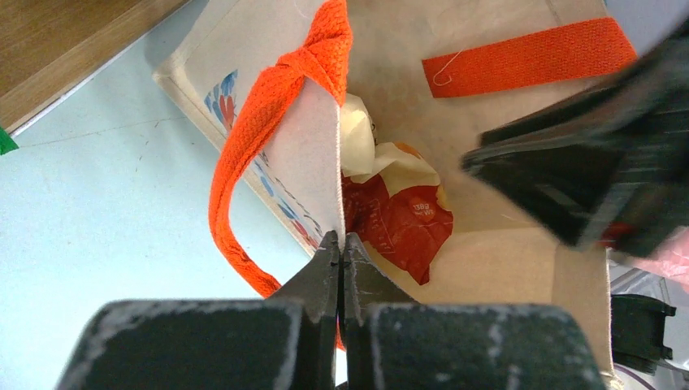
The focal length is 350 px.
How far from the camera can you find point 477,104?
316 millimetres

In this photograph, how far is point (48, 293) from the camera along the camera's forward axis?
28.0 centimetres

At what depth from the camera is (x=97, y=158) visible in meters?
0.304

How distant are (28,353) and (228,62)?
0.274m

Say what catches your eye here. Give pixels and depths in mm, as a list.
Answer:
- red snack packet (407, 220): 321 mm
- orange handle (269, 122): 141 mm

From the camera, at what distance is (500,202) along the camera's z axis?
315 mm

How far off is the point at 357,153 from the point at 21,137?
0.275 metres

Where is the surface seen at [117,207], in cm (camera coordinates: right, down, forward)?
(-20.3, 1.1, 30.7)

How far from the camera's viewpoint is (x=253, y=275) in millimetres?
186

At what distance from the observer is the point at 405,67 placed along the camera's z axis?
13.12 inches

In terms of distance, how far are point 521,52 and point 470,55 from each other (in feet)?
0.130

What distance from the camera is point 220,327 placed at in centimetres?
3.3

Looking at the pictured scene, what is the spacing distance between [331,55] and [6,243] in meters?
0.313

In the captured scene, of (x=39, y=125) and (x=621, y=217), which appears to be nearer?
(x=621, y=217)

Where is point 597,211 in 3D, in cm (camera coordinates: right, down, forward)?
(11.5, 0.7, 15.9)

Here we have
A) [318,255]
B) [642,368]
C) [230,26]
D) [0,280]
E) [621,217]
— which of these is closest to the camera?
[318,255]

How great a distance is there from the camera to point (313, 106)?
13.1 cm

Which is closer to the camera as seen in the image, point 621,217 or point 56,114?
point 621,217
